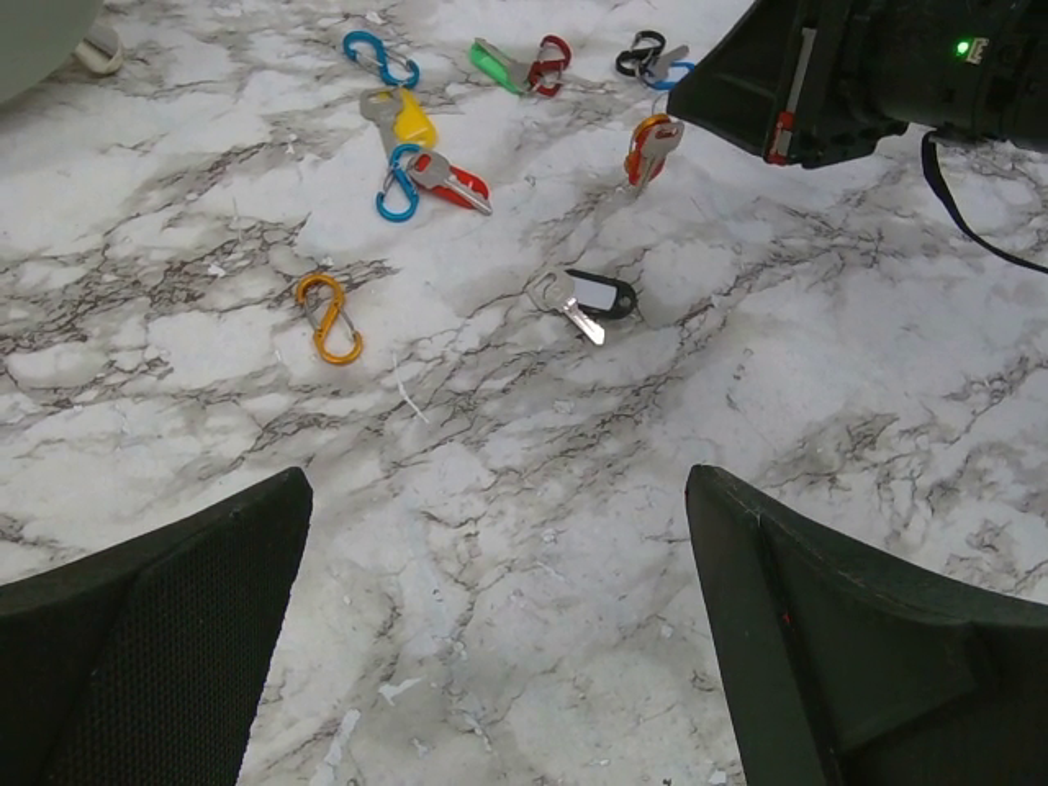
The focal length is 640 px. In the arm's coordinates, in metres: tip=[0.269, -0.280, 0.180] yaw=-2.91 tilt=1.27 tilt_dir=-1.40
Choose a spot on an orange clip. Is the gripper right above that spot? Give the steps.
Orange clip: at (315, 279)
Going straight down, the gripper lands at: (438, 574)
Error right in the picture ~ -0.072 m
Error up in the picture ~ 0.145 m
Picture right, in the arm's axes = (cos(yaw), sin(yaw)) = (cos(-2.91), sin(-2.91)) = (-0.973, -0.230)
Picture up, in the arm's axes = (-sin(yaw), cos(yaw)) = (0.230, -0.973)
Move = error right * picture right + error up * picture up = -0.072 * (-0.973, -0.230) + 0.145 * (0.230, -0.973) = (0.103, -0.125) m
Goal = tip + move = (0.269, -0.280) + (0.103, -0.125) = (0.372, -0.405) m
Distance to move = sqrt(0.103**2 + (-0.125)**2) = 0.162 m
Lined up (within 0.02 m)? 0.162 >= 0.02, so no
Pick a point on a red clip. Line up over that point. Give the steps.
Red clip: at (547, 66)
Going straight down, the gripper lands at: (438, 574)
Error right in the picture ~ 0.053 m
Error up in the picture ~ 0.320 m
Picture right, in the arm's axes = (cos(yaw), sin(yaw)) = (cos(-2.91), sin(-2.91)) = (-0.973, -0.230)
Picture up, in the arm's axes = (-sin(yaw), cos(yaw)) = (0.230, -0.973)
Move = error right * picture right + error up * picture up = 0.053 * (-0.973, -0.230) + 0.320 * (0.230, -0.973) = (0.022, -0.324) m
Goal = tip + move = (0.269, -0.280) + (0.022, -0.324) = (0.291, -0.604) m
Distance to move = sqrt(0.022**2 + (-0.324)**2) = 0.325 m
Lined up before moving (within 0.02 m)? 0.325 >= 0.02, so no
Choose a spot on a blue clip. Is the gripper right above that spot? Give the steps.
Blue clip: at (357, 36)
Going straight down, the gripper lands at: (438, 574)
Error right in the picture ~ -0.067 m
Error up in the picture ~ 0.318 m
Picture right, in the arm's axes = (cos(yaw), sin(yaw)) = (cos(-2.91), sin(-2.91)) = (-0.973, -0.230)
Picture up, in the arm's axes = (-sin(yaw), cos(yaw)) = (0.230, -0.973)
Move = error right * picture right + error up * picture up = -0.067 * (-0.973, -0.230) + 0.318 * (0.230, -0.973) = (0.138, -0.294) m
Goal = tip + move = (0.269, -0.280) + (0.138, -0.294) = (0.407, -0.574) m
Distance to move = sqrt(0.138**2 + (-0.294)**2) = 0.325 m
Lined up (within 0.02 m)? 0.325 >= 0.02, so no
